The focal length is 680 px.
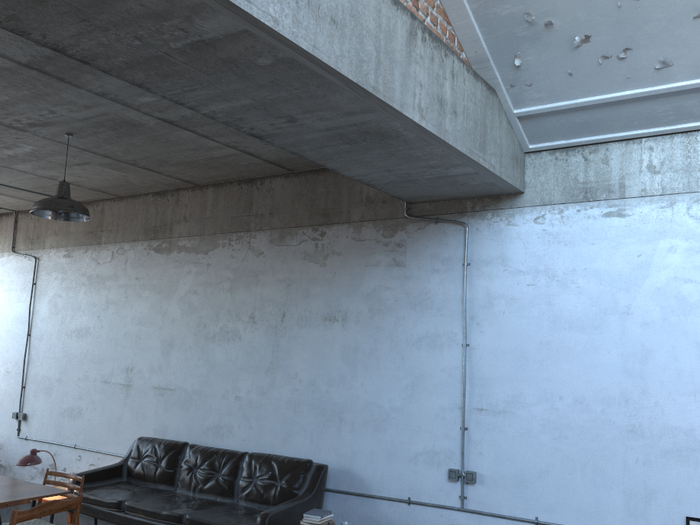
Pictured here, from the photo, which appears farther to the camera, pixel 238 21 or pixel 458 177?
pixel 458 177

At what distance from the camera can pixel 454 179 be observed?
5370 mm

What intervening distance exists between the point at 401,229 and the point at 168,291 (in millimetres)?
3123

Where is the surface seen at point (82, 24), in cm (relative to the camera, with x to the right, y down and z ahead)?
(-118, -105, 301)

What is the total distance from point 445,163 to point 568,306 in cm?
156

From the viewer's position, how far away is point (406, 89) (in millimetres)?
3982

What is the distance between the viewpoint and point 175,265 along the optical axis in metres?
7.92

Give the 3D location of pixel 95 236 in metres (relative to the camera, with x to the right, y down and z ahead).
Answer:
(-3.30, -0.34, 8.83)

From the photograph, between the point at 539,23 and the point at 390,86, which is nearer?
the point at 390,86

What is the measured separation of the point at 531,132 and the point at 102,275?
5.70m

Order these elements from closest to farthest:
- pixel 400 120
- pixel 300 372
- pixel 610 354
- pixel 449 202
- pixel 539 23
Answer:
pixel 400 120 → pixel 539 23 → pixel 610 354 → pixel 449 202 → pixel 300 372

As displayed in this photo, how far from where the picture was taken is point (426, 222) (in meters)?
6.18

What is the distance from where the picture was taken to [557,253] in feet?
18.0

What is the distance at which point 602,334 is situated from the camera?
5193 millimetres

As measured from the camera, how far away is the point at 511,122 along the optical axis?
5462 mm

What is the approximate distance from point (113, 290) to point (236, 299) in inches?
81.5

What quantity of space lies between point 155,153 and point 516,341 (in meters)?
3.86

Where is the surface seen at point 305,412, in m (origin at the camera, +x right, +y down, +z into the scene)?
(-0.44, 1.46, 6.64)

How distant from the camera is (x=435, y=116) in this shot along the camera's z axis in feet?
14.1

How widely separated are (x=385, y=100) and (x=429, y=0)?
1.20 metres

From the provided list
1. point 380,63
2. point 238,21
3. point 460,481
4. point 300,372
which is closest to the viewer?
point 238,21

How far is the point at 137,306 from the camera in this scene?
8192mm

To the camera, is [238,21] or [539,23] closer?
[238,21]
